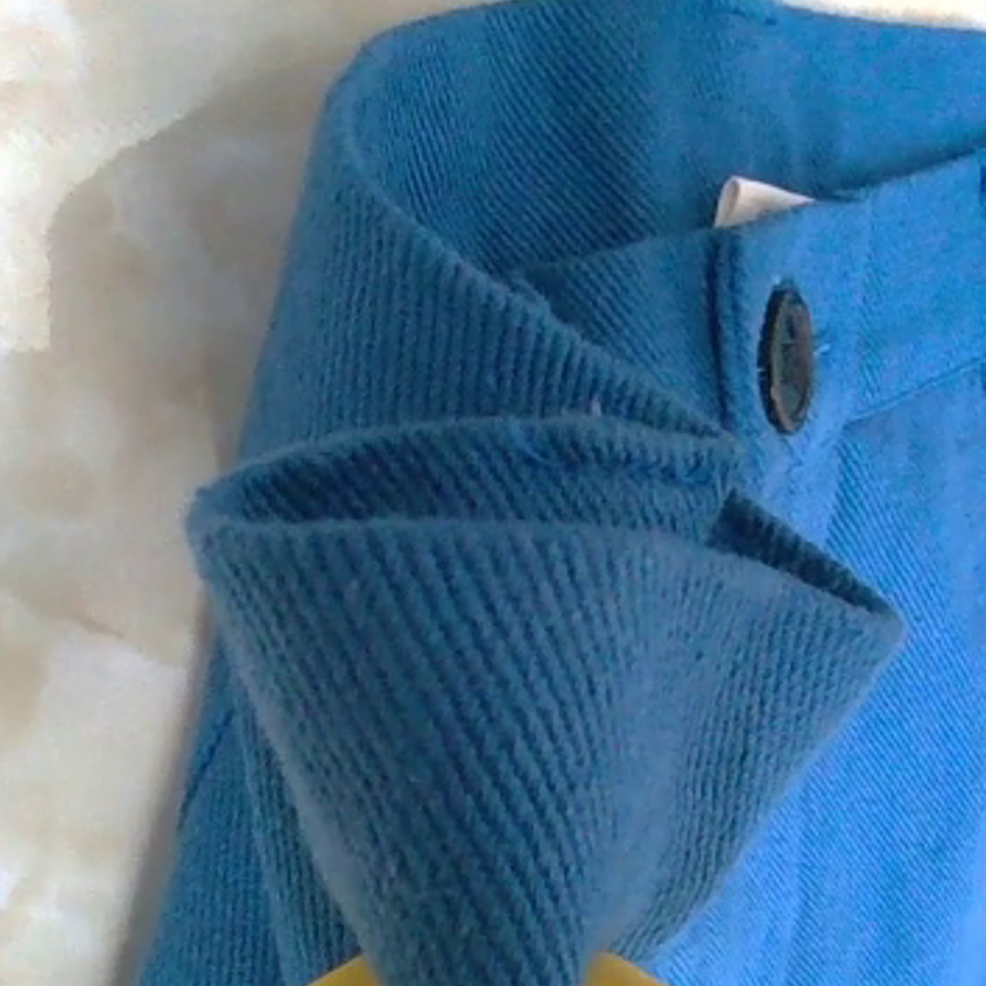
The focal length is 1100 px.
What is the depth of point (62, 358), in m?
0.120
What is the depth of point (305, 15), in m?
0.126
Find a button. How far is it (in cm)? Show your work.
Pixel: (783, 358)
Edges: (787, 283), (787, 434)
Apparent size = 434 − 283 = 151 px
Actual size ≈ 2.1 cm
Depth = focal length × actual size ÷ apparent size = 1100 × 2.1 ÷ 151 = 15.3 cm
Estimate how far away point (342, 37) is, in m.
0.130
